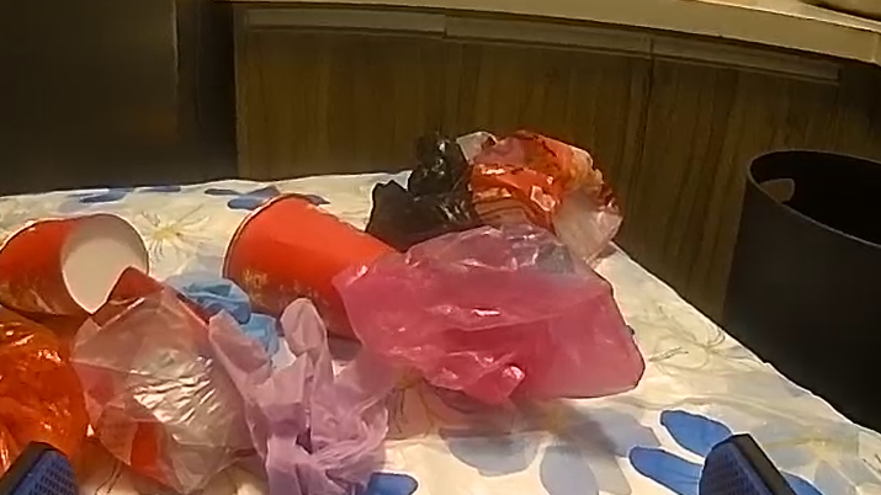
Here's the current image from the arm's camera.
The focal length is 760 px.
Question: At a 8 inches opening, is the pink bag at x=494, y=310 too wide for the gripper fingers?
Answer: No

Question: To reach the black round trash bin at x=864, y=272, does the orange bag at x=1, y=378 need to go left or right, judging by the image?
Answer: Right

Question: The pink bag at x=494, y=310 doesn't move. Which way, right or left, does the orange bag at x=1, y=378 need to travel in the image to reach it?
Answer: Right

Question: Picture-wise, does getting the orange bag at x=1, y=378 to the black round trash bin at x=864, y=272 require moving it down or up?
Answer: Up

